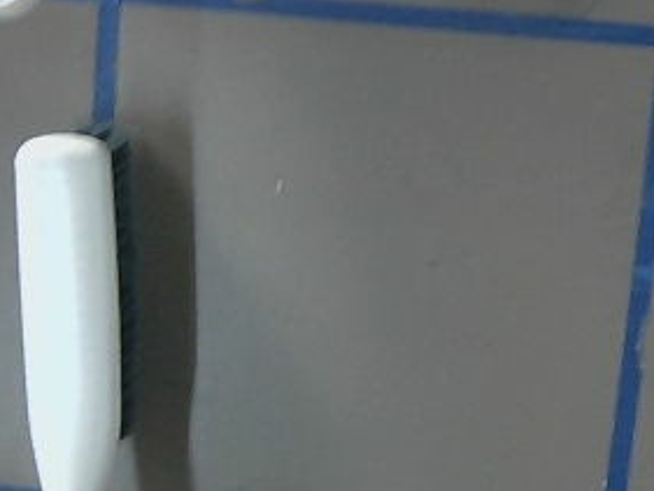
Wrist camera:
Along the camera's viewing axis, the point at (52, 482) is 17.8 inches out.
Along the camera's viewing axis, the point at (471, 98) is 18.3 inches out.
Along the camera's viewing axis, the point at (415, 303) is 19.0 inches out.
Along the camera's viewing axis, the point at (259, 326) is 19.3 inches out.
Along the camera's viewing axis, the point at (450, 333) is 19.0 inches out.
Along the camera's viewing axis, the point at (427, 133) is 18.4 inches out.
